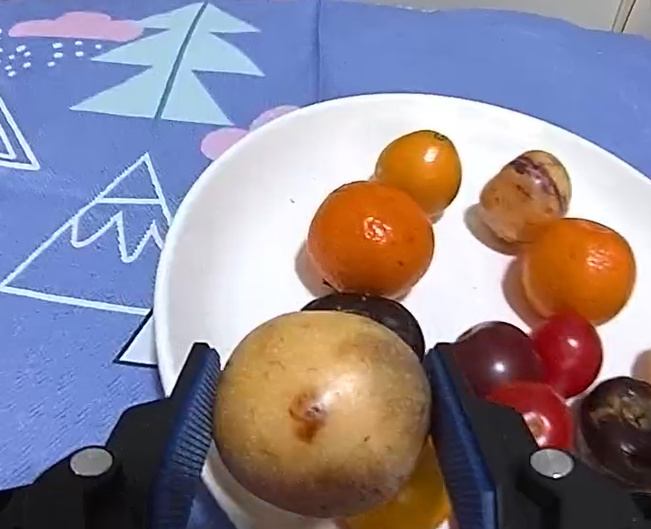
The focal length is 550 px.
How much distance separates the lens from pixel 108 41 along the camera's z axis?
1.031 ft

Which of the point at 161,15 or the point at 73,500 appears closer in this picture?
the point at 73,500

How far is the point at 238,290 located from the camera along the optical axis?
194 millimetres

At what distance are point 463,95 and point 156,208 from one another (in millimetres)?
209

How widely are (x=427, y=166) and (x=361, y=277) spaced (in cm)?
6.5

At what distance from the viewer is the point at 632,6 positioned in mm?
1193

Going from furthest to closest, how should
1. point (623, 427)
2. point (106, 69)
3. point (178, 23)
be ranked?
point (178, 23) → point (106, 69) → point (623, 427)

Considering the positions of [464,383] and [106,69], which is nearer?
[464,383]

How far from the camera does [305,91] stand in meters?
0.304

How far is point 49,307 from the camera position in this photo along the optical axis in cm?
19.2

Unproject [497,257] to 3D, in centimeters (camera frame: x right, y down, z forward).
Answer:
(7.7, -0.2, 23.9)

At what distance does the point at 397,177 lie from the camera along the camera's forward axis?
0.737ft

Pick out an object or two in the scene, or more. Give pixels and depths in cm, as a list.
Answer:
- white plate (239, 206): 20.8 cm
- large tan-yellow fruit (325, 412): 9.7 cm

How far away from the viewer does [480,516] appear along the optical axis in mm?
74

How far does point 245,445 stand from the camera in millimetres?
101

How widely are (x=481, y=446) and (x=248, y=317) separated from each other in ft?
0.389

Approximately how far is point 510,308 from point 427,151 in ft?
0.244

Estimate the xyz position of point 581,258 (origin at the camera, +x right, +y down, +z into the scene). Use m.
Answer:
(0.096, -0.001, 0.191)
